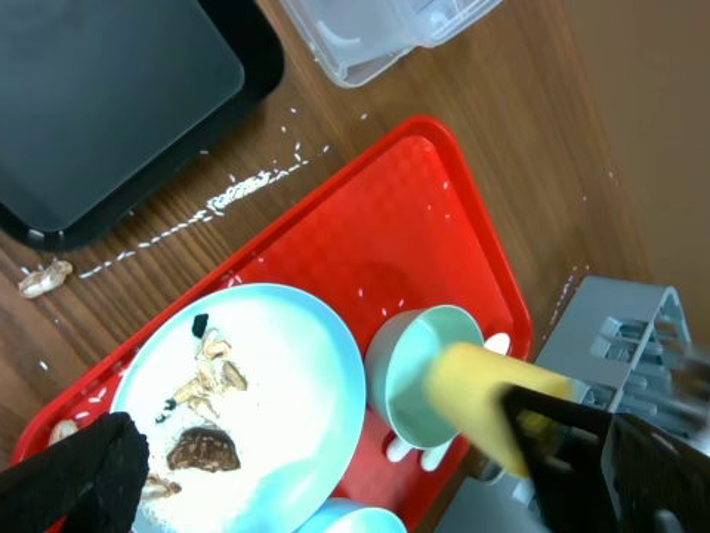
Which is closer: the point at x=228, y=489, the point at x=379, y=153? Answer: the point at x=228, y=489
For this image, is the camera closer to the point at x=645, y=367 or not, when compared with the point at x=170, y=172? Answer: no
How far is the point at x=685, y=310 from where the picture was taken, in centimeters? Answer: approximately 74.0 cm
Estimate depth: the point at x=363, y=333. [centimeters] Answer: approximately 39.9 cm
